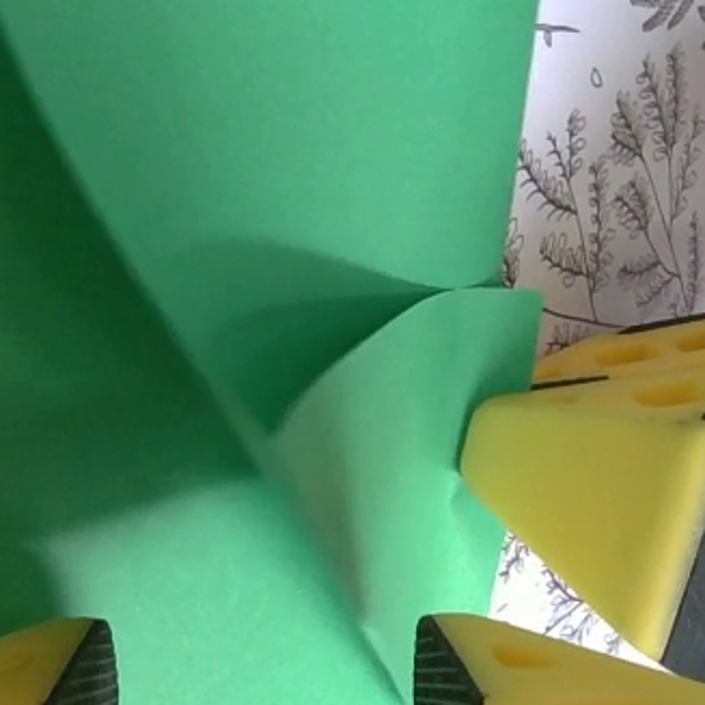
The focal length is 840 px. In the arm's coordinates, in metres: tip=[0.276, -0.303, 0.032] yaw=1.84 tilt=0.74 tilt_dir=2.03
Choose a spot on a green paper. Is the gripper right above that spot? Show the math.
Green paper: at (199, 106)
Where the gripper would land: (171, 584)
Error right in the picture ≈ 0.006 m
Error up in the picture ≈ 0.059 m
Picture right, in the arm's axes = (cos(yaw), sin(yaw)) = (cos(1.84), sin(1.84)) = (-0.266, 0.964)
Picture up, in the arm's axes = (-sin(yaw), cos(yaw)) = (-0.964, -0.266)
Move = error right × picture right + error up × picture up = 0.006 × (-0.266, 0.964) + 0.059 × (-0.964, -0.266) = (-0.058, -0.010) m
Target = tip + move = (0.276, -0.303) + (-0.058, -0.010) = (0.218, -0.313) m
Length of the move = √((-0.058)² + (-0.010)²) = 0.059 m
Lined up (within 0.02 m)? 0.059 ≥ 0.02, so no
